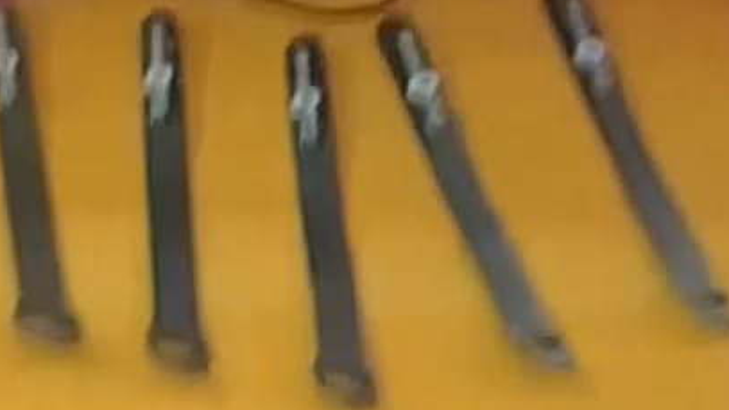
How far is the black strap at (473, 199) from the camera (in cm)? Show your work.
Opposite edges: (385, 17), (551, 369)
Real size ≈ 16.9 cm
Size in the image = √((551 − 385)² + (369 − 17)²) = 389 px
Focal length ≈ 1270 px
Depth = focal length × real size / size in the image = 1270 × 16.9 / 389 = 55.2 cm
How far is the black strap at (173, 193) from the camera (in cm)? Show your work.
Opposite edges: (166, 11), (180, 372)
Real size ≈ 15.7 cm
Size in the image = √((180 − 166)² + (372 − 11)²) = 361 px
Depth = focal length × real size / size in the image = 1270 × 15.7 / 361 = 55.2 cm
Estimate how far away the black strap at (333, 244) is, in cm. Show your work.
Opposite edges: (296, 37), (351, 408)
Real size ≈ 16.0 cm
Size in the image = √((351 − 296)² + (408 − 37)²) = 375 px
Depth = focal length × real size / size in the image = 1270 × 16.0 / 375 = 54.2 cm
